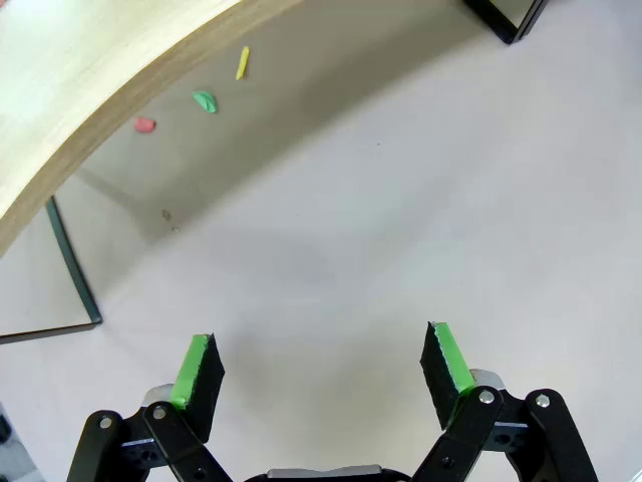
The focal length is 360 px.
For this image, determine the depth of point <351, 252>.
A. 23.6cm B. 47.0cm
A. 23.6cm
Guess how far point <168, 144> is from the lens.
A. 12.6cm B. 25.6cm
B. 25.6cm
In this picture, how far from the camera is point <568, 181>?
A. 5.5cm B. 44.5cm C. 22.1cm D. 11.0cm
C. 22.1cm
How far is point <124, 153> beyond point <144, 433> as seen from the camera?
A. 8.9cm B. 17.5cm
B. 17.5cm
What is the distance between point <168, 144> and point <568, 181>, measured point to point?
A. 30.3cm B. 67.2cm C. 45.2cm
A. 30.3cm
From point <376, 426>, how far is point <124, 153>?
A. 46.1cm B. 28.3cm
B. 28.3cm
